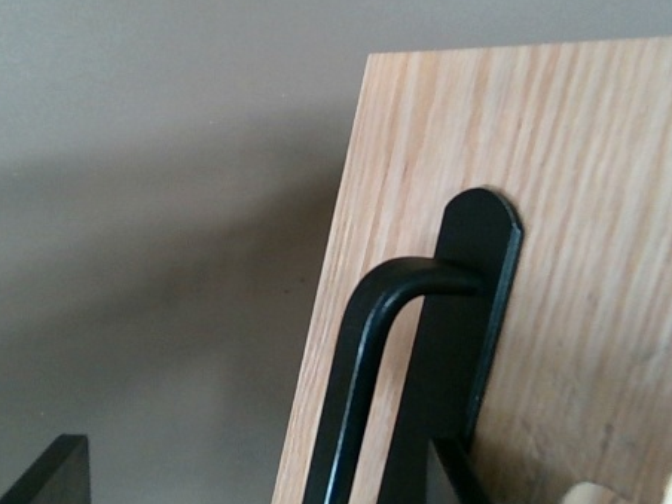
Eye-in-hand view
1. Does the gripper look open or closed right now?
The gripper looks open, with its two fingers apart.
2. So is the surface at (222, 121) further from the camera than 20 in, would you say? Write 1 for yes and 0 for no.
0
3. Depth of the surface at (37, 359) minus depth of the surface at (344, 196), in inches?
5 in
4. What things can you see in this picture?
A black handle on a wooden board, a plain grey surface, and dark gripper fingers at the bottom edge.
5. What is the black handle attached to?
The wooden board
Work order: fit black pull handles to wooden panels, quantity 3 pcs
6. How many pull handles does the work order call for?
3 pcs
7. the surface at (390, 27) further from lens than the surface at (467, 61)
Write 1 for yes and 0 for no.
1
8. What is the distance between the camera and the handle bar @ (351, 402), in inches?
6 in
